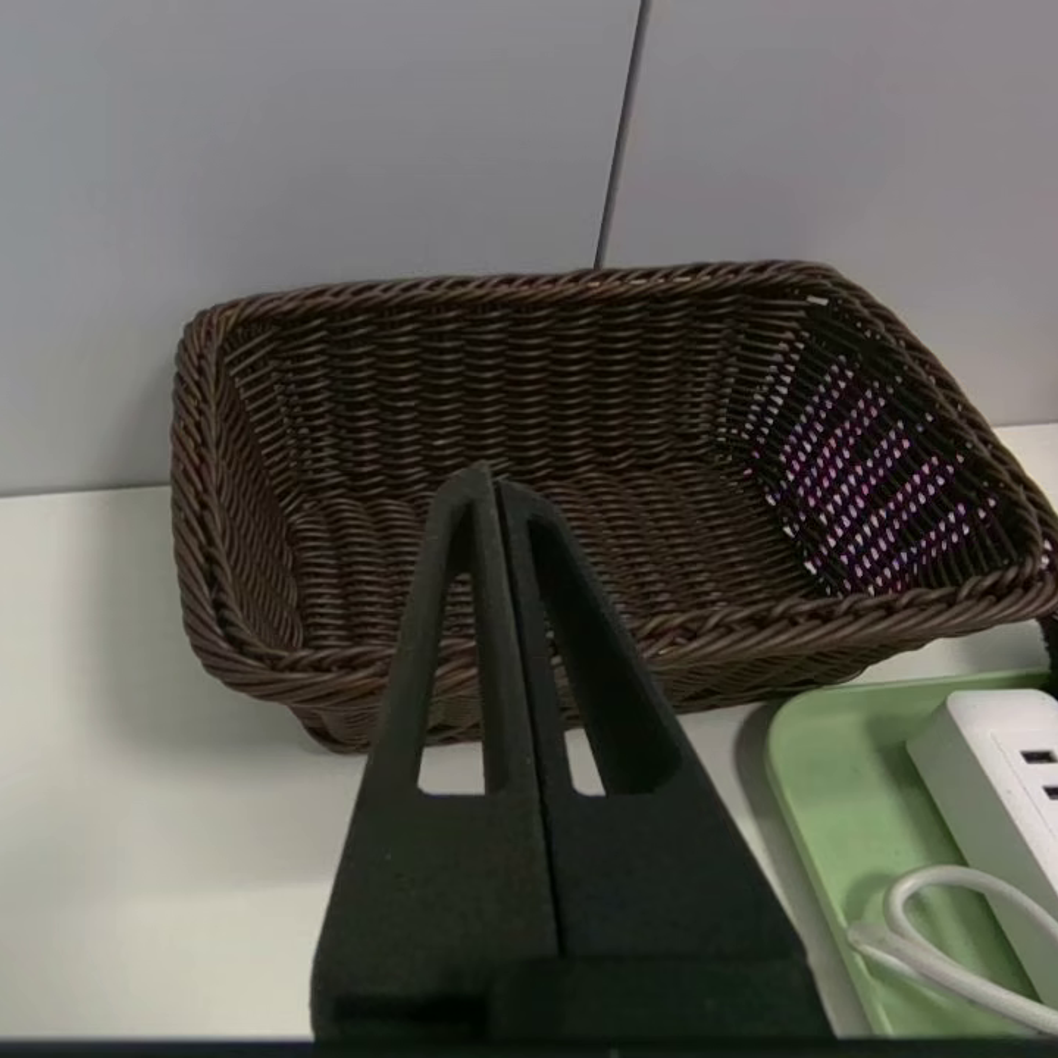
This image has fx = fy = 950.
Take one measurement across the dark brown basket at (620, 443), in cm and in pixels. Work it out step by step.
Real size ≈ 29.8 cm
Edge pixels: (175, 538), (998, 438)
Apparent size = √((998 - 175)² + (538 - 438)²) = 829 px
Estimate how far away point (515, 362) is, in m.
0.43
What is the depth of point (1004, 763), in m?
0.33
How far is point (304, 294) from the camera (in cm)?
39.9
